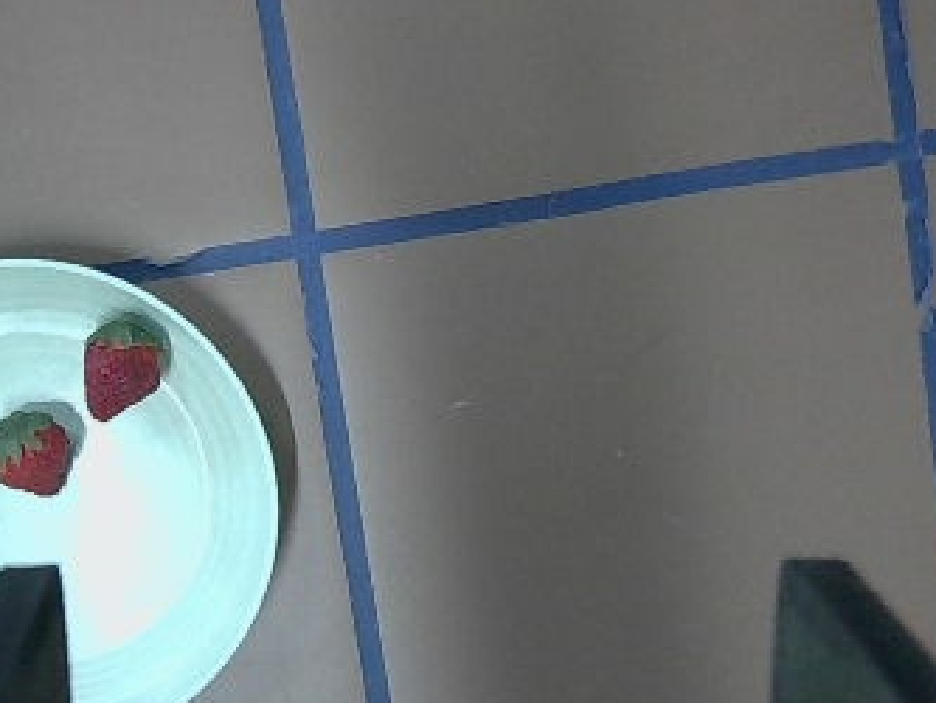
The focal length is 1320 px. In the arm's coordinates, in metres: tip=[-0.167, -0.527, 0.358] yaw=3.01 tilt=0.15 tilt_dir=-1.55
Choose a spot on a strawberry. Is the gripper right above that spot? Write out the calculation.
Strawberry: at (26, 442)
Going straight down, the gripper lands at: (398, 322)
Error right in the picture ≈ -0.144 m
Error up in the picture ≈ -0.042 m
Picture right, in the arm's axes = (cos(yaw), sin(yaw)) = (cos(3.01), sin(3.01)) = (-0.991, 0.131)
Picture up, in the arm's axes = (-sin(yaw), cos(yaw)) = (-0.131, -0.991)
Move = error right · picture right + error up · picture up = -0.144 · (-0.991, 0.131) + (-0.042) · (-0.131, -0.991) = (0.148, 0.023) m
Target = tip + move = (-0.167, -0.527) + (0.148, 0.023) = (-0.019, -0.504) m
Distance to move = √(0.148² + 0.023²) = 0.150 m
Lined up (within 0.02 m)? 0.150 ≥ 0.02, so no
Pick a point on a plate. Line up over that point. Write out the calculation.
Plate: at (156, 532)
Going straight down, the gripper lands at: (398, 322)
Error right in the picture ≈ -0.099 m
Error up in the picture ≈ -0.084 m
Picture right, in the arm's axes = (cos(yaw), sin(yaw)) = (cos(3.01), sin(3.01)) = (-0.991, 0.131)
Picture up, in the arm's axes = (-sin(yaw), cos(yaw)) = (-0.131, -0.991)
Move = error right · picture right + error up · picture up = -0.099 · (-0.991, 0.131) + (-0.084) · (-0.131, -0.991) = (0.109, 0.070) m
Target = tip + move = (-0.167, -0.527) + (0.109, 0.070) = (-0.058, -0.457) m
Distance to move = √(0.109² + 0.070²) = 0.130 m
Lined up before the move (within 0.02 m)? 0.130 ≥ 0.02, so no
